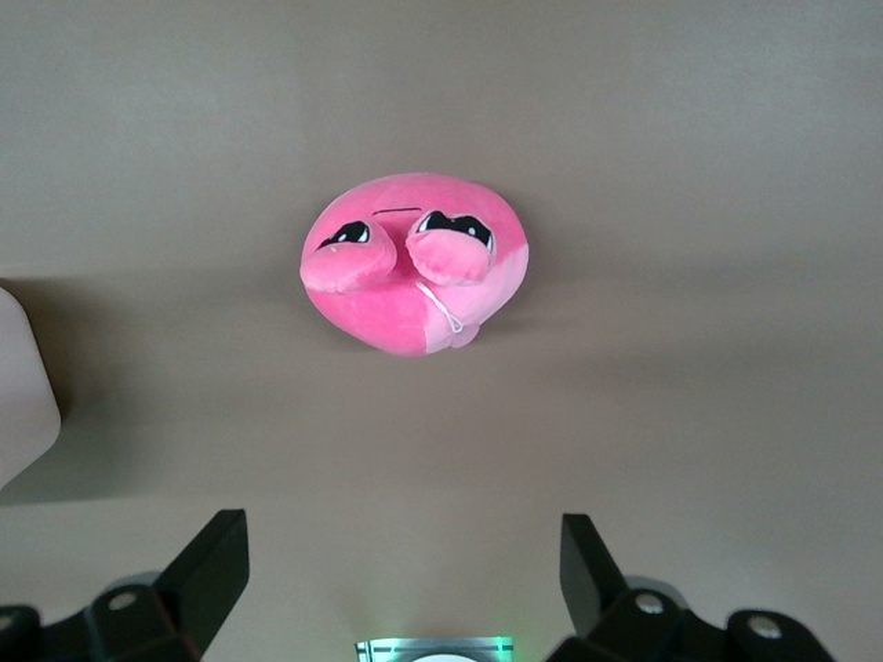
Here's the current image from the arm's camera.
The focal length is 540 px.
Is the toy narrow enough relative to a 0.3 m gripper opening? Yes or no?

Yes

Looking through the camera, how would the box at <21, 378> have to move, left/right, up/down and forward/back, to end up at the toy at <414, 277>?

Right 0.390 m, up 0.081 m, back 0.155 m

